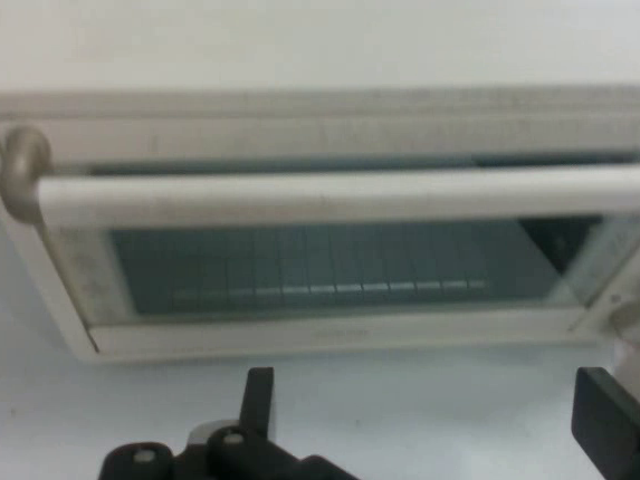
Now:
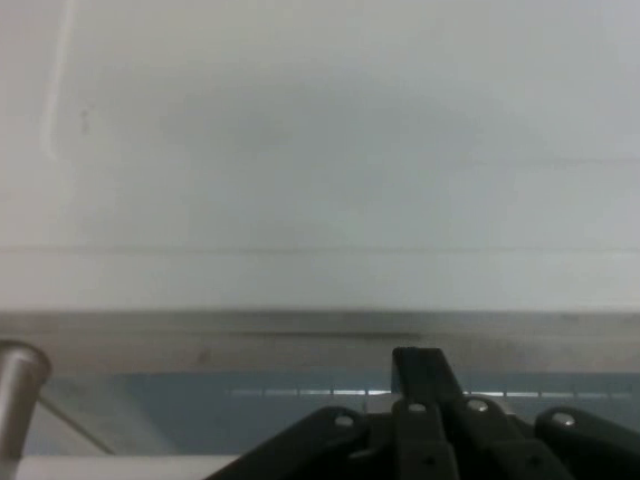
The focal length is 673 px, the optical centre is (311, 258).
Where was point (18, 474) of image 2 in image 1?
[40, 188]
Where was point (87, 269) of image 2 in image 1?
[80, 72]
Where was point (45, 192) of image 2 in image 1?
[47, 32]
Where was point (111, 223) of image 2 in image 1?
[94, 48]
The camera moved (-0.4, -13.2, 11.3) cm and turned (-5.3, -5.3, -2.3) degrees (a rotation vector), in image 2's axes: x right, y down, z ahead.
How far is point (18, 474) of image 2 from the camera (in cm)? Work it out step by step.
Match in image 1: (40, 188)
Lens distortion: small
Corrected for the turn = (40, 188) rotated by (5.3, 5.3, 2.3) degrees = (111, 118)
Shift in y = 118 - 474 = -356 px
Pixels from centre = 118 - 258 = -140 px
Depth = (focal length × move down - pixels from centre × move ahead) / shift = (673 × (-13.2) - (-140) × 11.3) / (-356) = (-8883.6 - (-1582)) / (-356) = -7301.6 / (-356) = 20.5 cm
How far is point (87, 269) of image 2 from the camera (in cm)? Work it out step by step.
Match in image 1: (80, 72)
Lens distortion: small
Corrected for the turn = (80, 72) rotated by (5.3, 5.3, 2.3) degrees = (151, 1)
Shift in y = 1 - 269 = -268 px
Pixels from centre = 1 - 258 = -257 px
Depth = (focal length × move down - pixels from centre × move ahead) / shift = (673 × (-13.2) - (-257) × 11.3) / (-268) = (-8883.6 - (-2904.1)) / (-268) = -5979.5 / (-268) = 22.3 cm
